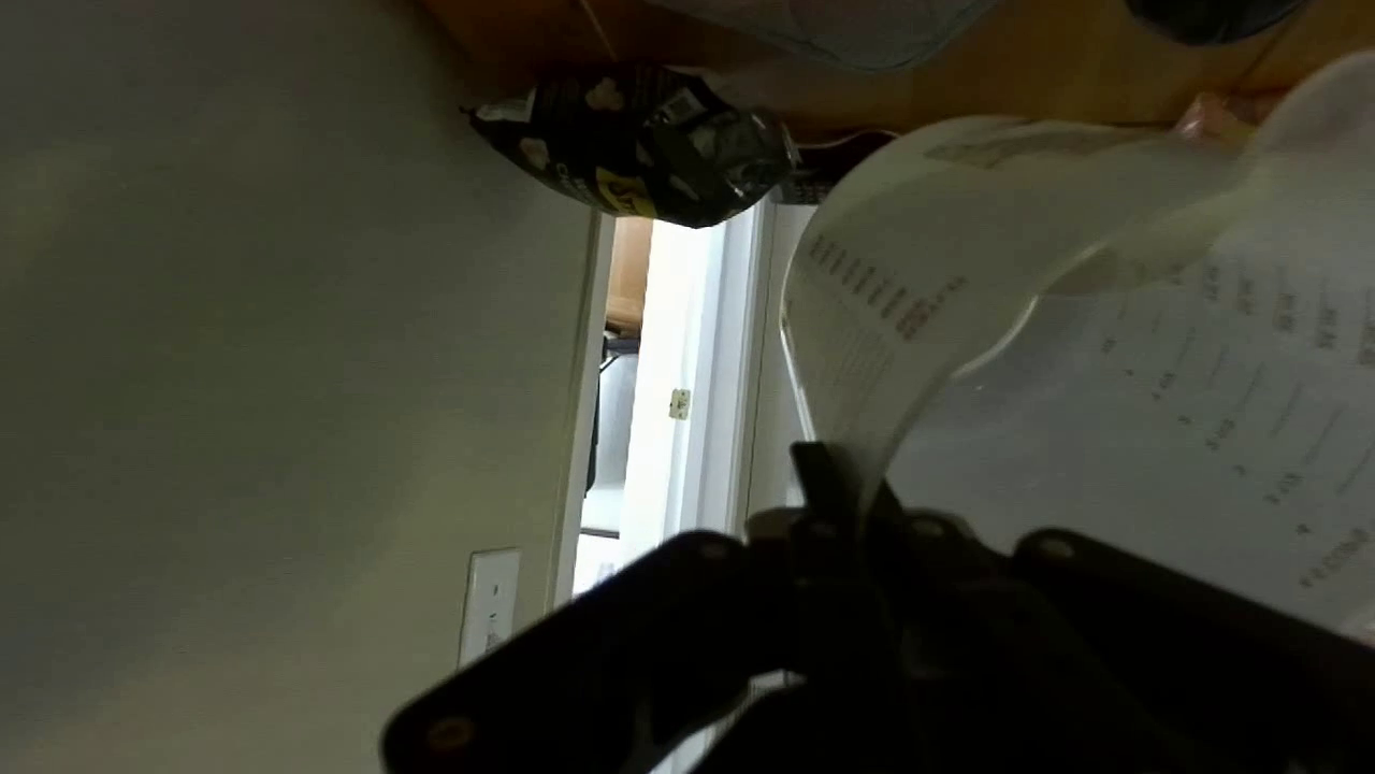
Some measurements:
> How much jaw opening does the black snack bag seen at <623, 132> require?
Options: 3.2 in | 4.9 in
3.2 in
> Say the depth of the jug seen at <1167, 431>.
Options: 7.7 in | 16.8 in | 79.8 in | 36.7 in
7.7 in
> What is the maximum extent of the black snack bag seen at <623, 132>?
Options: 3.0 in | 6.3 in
6.3 in
